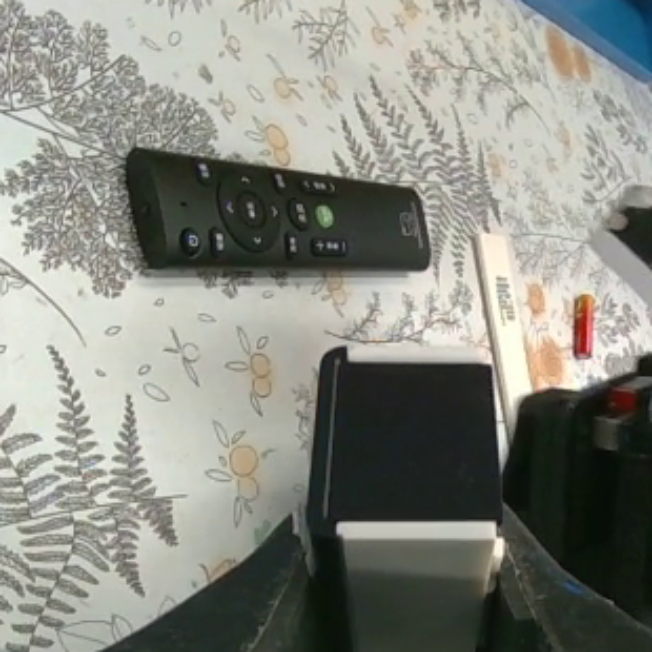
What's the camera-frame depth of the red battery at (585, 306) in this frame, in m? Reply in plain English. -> In camera coordinates, the red battery at (585, 306) has a depth of 0.532 m.
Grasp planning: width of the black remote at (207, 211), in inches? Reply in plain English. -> To fit around the black remote at (207, 211), the fingers should spread 1.4 in.
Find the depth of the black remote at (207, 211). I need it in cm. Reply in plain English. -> Measured from the camera, the black remote at (207, 211) is 27.4 cm away.
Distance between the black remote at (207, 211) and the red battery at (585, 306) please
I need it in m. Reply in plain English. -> The distance of the black remote at (207, 211) from the red battery at (585, 306) is about 0.314 m.
